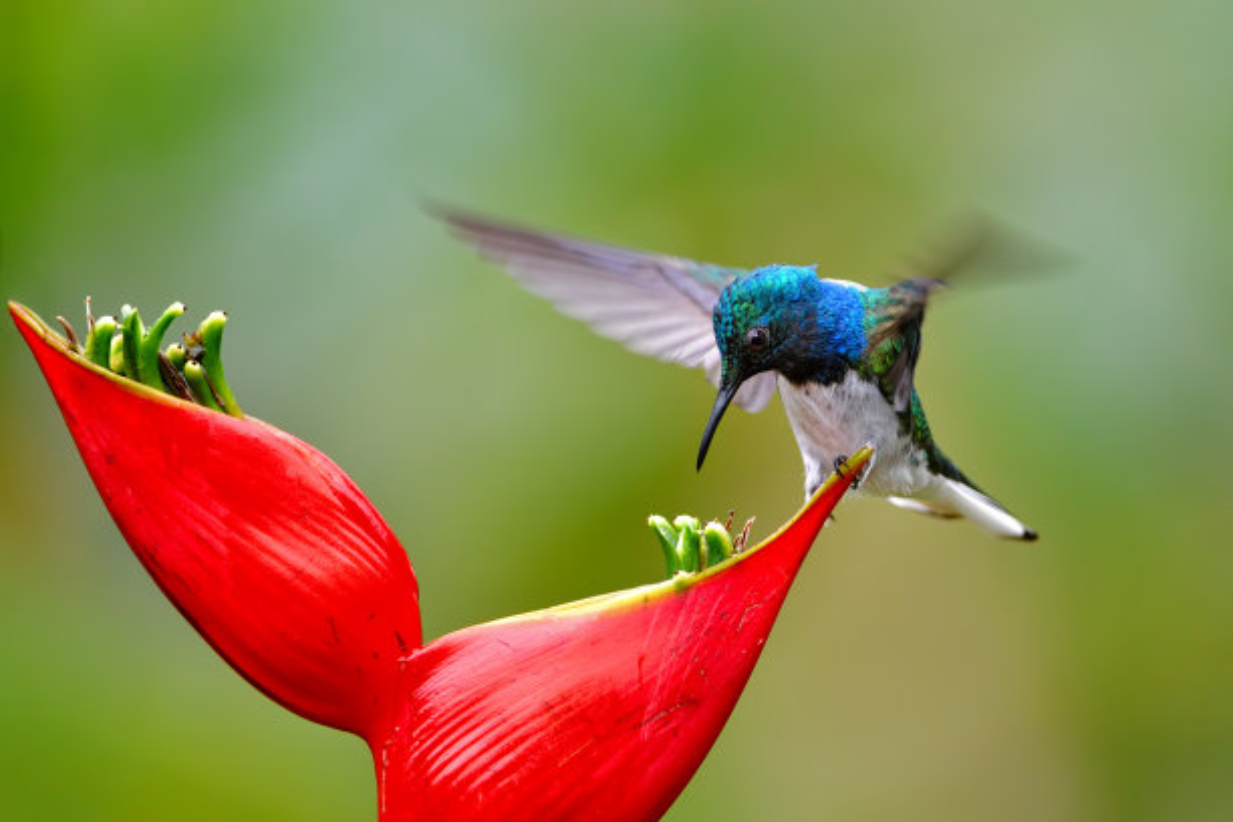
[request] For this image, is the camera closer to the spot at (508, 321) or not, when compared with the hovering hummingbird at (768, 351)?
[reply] no
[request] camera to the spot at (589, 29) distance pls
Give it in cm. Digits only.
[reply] 54.5
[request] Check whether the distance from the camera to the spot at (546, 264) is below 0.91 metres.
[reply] yes
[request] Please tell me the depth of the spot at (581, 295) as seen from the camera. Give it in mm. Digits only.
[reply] 447
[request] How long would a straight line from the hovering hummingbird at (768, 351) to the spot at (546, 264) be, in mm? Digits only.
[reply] 54
